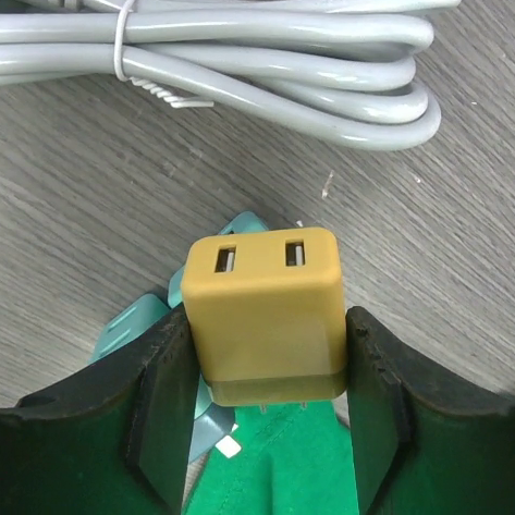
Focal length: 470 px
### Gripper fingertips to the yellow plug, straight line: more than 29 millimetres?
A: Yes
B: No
A

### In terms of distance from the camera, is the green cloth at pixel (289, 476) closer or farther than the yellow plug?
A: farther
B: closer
A

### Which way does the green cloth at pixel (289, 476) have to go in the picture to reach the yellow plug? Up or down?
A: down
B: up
B

